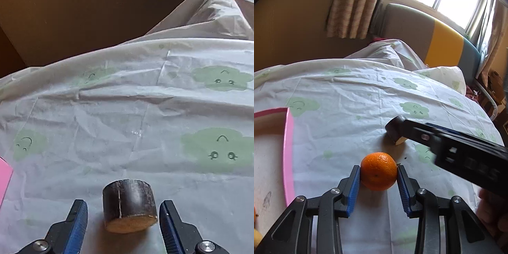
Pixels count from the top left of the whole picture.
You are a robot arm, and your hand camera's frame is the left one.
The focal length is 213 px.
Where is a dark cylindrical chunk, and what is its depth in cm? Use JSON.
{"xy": [128, 205], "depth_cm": 12.5}
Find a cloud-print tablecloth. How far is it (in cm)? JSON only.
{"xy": [227, 202], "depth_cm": 13.4}
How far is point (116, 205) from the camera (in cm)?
12.7
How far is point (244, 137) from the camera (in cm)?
15.8
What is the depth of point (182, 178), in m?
0.157
